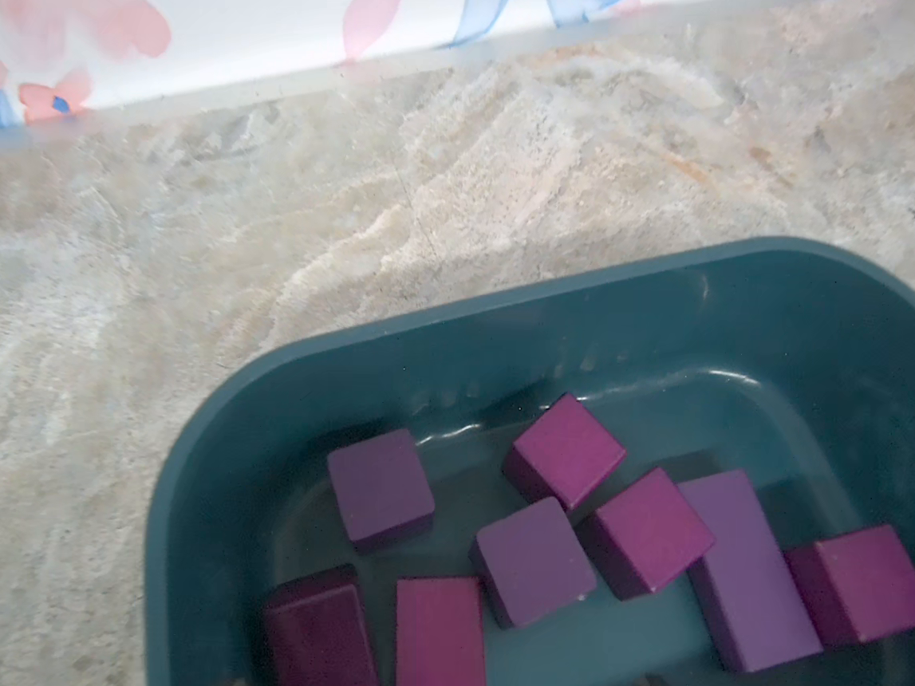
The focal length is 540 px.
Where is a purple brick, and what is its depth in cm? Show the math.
Location: (744, 585)
Edge pixels: (696, 591), (781, 554)
Size in the image = sqrt((781 - 696)**2 + (591 - 554)**2) = 93 px
Physical size ~ 3.1 cm
Depth = focal length * physical size / size in the image = 540 * 3.1 / 93 = 18.0 cm
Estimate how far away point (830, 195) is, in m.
0.275
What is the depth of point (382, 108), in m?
0.288
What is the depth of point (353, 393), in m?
0.178
